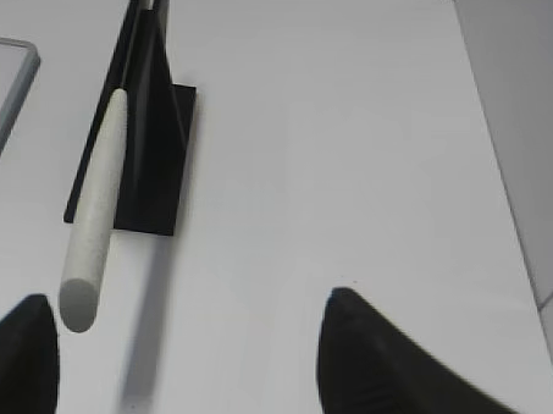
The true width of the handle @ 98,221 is 1.9 centimetres.
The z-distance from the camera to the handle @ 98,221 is 28.2 centimetres.
